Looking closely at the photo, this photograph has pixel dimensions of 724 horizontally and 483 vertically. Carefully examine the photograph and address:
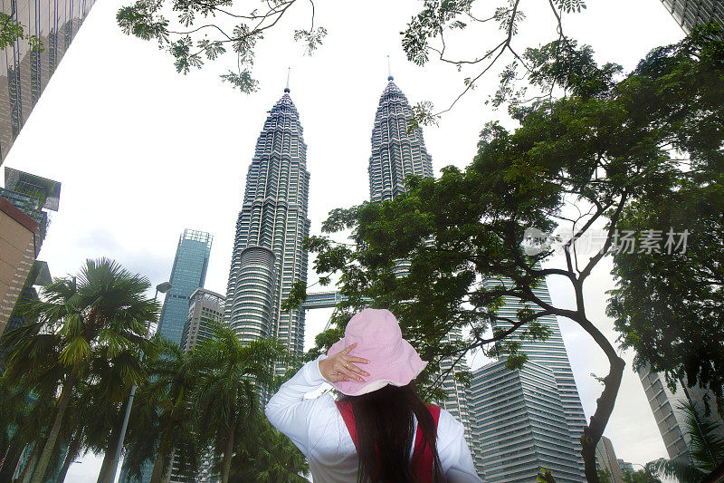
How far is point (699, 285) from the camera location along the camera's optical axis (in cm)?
983

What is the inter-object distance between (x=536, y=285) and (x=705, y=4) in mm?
29141

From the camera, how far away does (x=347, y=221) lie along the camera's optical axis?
12.5 m

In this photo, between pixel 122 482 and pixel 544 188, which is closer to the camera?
pixel 544 188

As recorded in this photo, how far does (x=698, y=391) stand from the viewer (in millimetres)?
25406

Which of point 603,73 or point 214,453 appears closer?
point 603,73

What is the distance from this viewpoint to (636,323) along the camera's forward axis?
35.9ft

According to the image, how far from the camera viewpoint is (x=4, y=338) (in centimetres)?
932

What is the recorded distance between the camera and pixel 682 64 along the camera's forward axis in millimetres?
8391

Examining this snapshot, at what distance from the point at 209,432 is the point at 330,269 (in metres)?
7.55

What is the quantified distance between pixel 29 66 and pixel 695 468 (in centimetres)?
3177

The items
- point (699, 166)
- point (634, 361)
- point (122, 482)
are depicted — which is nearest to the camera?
point (699, 166)

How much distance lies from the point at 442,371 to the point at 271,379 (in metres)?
6.75

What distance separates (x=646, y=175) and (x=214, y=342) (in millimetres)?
14422

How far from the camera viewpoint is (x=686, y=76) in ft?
26.5

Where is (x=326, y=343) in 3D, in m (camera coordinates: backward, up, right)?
(-11.30, -3.03, -1.06)

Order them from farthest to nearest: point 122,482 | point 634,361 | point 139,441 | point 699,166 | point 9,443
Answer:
1. point 122,482
2. point 9,443
3. point 139,441
4. point 634,361
5. point 699,166

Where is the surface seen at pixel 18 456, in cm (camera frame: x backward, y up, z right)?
(-1856, -1043, -1671)

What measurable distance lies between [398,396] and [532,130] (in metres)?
9.59

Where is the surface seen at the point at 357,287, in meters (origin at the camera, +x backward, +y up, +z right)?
(-11.48, -1.39, -0.12)

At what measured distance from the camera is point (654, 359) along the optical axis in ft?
35.6

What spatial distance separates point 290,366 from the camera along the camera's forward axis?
15867 millimetres

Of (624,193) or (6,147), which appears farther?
(6,147)
